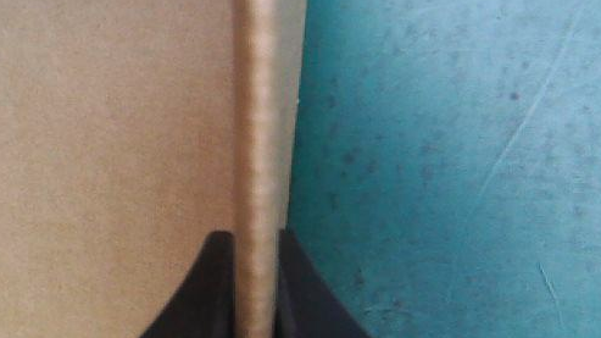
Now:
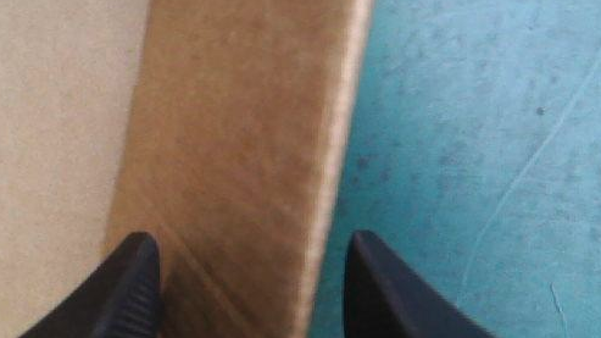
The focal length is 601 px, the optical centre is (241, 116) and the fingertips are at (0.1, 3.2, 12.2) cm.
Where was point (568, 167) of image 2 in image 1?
[546, 148]
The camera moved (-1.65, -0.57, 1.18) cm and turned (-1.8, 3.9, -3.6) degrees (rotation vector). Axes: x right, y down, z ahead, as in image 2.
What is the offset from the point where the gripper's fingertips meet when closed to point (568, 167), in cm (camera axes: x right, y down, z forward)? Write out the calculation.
In image 1: (546, 148)
Lens distortion: small
With the camera's turn undone = (546, 148) rotated by (1.8, -3.9, 3.6) degrees = (494, 146)
Disparity in x = 494 − 568 = -74 px
Pixels from centre = 494 − 241 = 253 px
Depth = (focal length × move right − pixels from centre × move ahead) ÷ disparity = (601 × (-1.65) − 253 × 1.18) ÷ (-74) = (-991.65 − 298.54) ÷ (-74) = -1290.19 ÷ (-74) = 17.4 cm
Right of the camera = (x − centre x) × depth ÷ focal length = (568 − 241) × 17.4 ÷ 601 = 9.5 cm
Down from the camera = (y − centre y) × depth ÷ focal length = (167 − 116) × 17.4 ÷ 601 = 1.5 cm
Offset = (right, down, depth) − fingertips = (9.5, 1.5, 17.4) − (0.1, 3.2, 12.2) = (9.4, -1.7, 5.2) cm
Between the fingers? no
